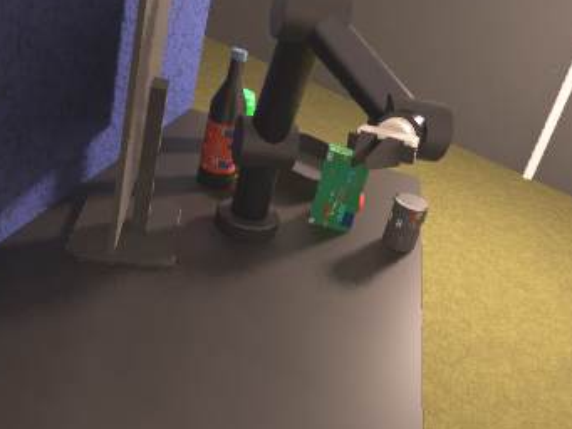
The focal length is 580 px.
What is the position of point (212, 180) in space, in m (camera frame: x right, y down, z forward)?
(-0.156, -0.075, 1.285)

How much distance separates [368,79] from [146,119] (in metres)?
0.357

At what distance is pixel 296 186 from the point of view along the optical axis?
136.0 centimetres

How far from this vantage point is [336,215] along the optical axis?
4.083 ft

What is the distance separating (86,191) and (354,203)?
527 millimetres

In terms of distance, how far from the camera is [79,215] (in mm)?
1073

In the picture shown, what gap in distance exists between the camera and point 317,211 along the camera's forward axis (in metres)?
1.246

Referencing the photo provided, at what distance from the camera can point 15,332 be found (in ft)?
2.669

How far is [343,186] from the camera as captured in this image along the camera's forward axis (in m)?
1.213

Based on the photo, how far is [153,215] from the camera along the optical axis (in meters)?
1.127

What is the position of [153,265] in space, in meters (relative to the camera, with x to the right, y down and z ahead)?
(-0.213, 0.083, 0.993)

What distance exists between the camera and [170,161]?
4.491ft

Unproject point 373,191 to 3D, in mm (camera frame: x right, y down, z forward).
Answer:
(226, -59, 1486)

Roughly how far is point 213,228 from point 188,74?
618 millimetres

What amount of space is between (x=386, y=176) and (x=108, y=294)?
0.900m

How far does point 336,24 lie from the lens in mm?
874
